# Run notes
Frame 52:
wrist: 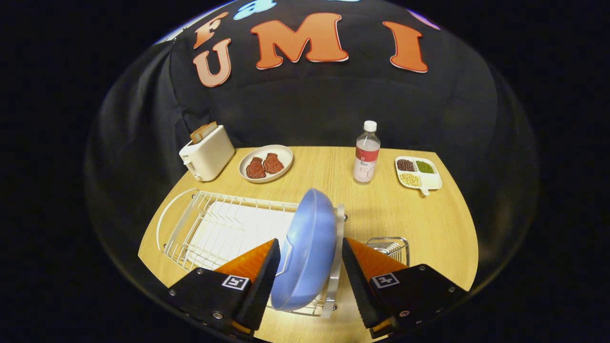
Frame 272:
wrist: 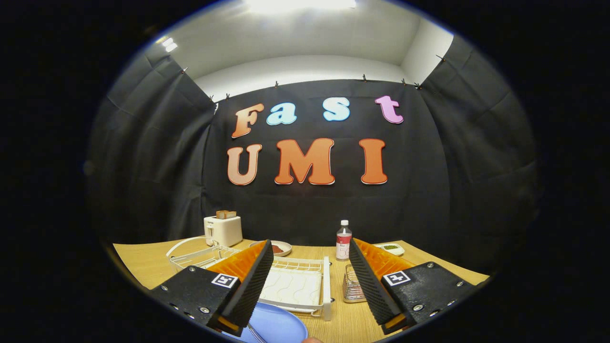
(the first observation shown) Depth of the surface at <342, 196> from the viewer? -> From where the picture was taken, the surface at <342, 196> is about 14.7 in away.
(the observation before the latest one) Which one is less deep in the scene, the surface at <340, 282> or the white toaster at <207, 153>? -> In the depth comparison of the surface at <340, 282> and the white toaster at <207, 153>, the closer one is the surface at <340, 282>.
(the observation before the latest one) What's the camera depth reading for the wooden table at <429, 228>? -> From where the picture was taken, the wooden table at <429, 228> is about 10.3 in away.
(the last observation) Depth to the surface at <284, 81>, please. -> Along the camera's viewing axis, the surface at <284, 81> is 43.0 in out.
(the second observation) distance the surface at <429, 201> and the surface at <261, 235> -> Going straight from the surface at <429, 201> to the surface at <261, 235> covers 39.3 in.
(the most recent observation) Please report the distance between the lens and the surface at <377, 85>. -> The distance between the lens and the surface at <377, 85> is 36.7 in.
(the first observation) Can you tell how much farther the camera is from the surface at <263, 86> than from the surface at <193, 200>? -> Behind the surface at <193, 200>, at a greater camera distance, sits the surface at <263, 86>, by 6.7 in.
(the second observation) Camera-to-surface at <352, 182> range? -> Relative to the camera, the surface at <352, 182> sits at a depth of 31.5 in.
